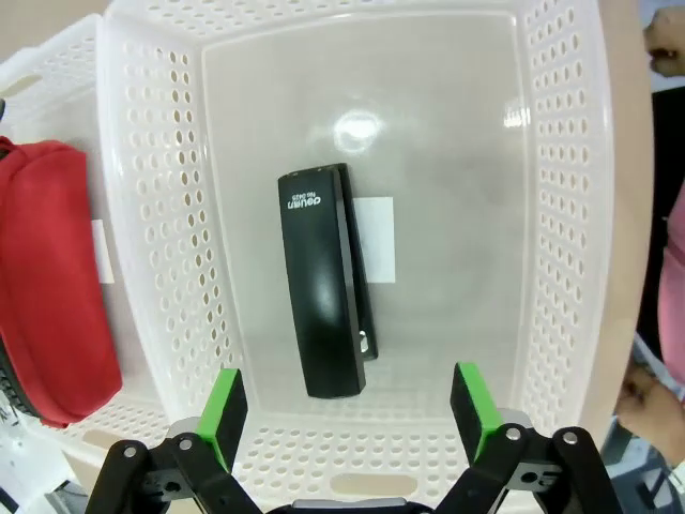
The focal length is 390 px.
Let me know the depth of the black stapler at pixel (326, 292).
7.0 inches

Can you estimate how far the black stapler at pixel (326, 292) is from point (153, 437)?
7.8 inches

What distance is there between point (140, 305) and point (233, 348)?
3.5 inches

